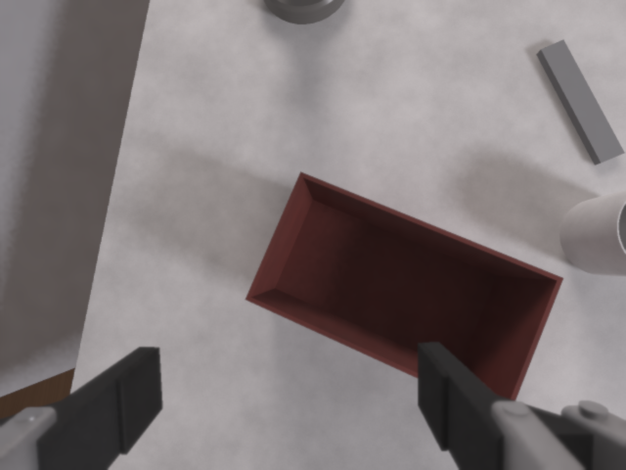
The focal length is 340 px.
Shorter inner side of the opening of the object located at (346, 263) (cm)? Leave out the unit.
9
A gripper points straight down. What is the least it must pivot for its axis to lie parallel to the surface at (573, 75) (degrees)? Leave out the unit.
90
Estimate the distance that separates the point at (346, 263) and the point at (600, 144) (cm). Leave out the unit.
24
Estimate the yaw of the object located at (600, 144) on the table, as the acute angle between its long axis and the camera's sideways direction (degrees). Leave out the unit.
67
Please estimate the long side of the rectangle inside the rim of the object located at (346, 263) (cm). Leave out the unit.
17
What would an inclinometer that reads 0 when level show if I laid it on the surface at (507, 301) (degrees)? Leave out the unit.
90
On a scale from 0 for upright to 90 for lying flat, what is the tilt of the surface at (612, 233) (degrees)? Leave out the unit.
1
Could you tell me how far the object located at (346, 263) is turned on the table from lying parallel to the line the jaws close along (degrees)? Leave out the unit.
24
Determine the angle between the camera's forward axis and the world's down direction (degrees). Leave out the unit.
7
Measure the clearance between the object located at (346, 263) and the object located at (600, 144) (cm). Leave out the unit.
13
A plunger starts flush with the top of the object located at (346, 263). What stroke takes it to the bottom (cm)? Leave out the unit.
8
